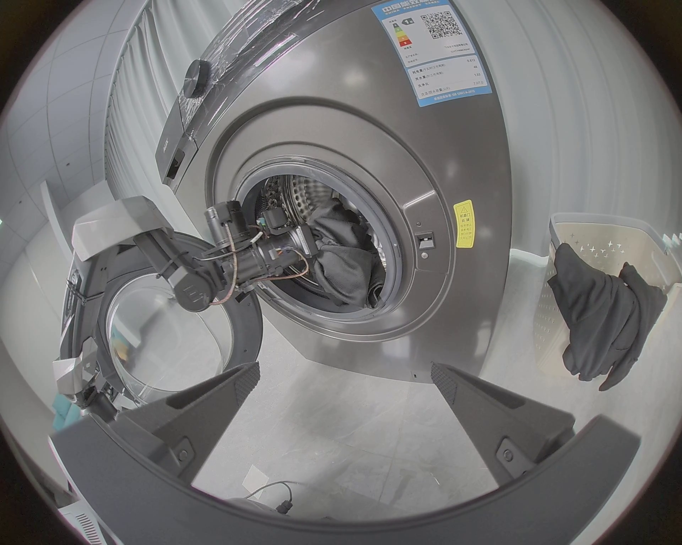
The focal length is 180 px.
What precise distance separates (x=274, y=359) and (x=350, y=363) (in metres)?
0.431

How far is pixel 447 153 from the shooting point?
0.136 metres

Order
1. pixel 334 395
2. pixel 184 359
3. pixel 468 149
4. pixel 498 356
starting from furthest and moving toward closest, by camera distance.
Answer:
pixel 334 395, pixel 498 356, pixel 184 359, pixel 468 149

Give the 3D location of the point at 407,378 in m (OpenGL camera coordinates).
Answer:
(0.189, -0.305, -0.466)

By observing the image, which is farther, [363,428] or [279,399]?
[279,399]

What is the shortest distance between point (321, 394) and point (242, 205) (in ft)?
2.031

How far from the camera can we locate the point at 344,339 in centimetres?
43.6

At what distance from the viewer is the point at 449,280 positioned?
0.733 feet

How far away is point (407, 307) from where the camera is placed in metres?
0.290

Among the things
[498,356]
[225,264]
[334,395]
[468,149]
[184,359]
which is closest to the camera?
[468,149]

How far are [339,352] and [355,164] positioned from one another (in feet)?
1.583

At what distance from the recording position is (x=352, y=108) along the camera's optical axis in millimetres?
140

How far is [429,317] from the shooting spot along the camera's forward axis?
28.0 cm

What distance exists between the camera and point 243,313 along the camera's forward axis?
408 millimetres

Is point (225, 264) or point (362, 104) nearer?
point (362, 104)

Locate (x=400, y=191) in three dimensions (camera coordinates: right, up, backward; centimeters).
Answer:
(6.4, 8.7, -18.3)

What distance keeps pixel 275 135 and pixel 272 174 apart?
0.051 meters

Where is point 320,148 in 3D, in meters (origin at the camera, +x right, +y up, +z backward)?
(-0.024, 0.141, -0.185)

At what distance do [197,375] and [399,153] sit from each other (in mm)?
603

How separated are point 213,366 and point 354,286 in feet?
1.389

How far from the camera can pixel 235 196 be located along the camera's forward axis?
0.272 meters

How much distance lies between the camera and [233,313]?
15.49 inches
